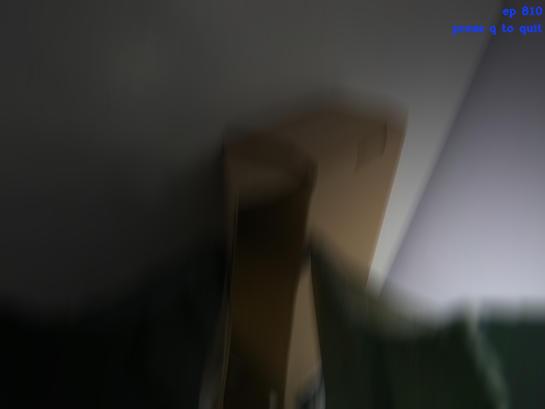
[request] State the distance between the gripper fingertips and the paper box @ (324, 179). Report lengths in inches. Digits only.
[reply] 1.6
